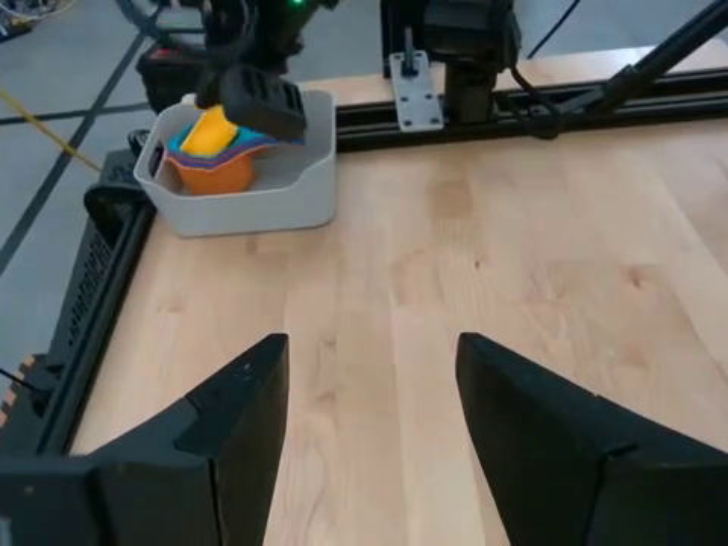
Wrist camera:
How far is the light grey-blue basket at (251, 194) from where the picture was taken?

Roughly 460 millimetres.

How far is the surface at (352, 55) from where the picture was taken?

Roughly 2478 millimetres.

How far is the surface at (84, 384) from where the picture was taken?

Roughly 382 millimetres.

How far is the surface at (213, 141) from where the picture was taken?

Roughly 484 millimetres.

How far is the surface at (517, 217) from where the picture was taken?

Roughly 489 millimetres.

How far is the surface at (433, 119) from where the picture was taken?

Roughly 568 millimetres.

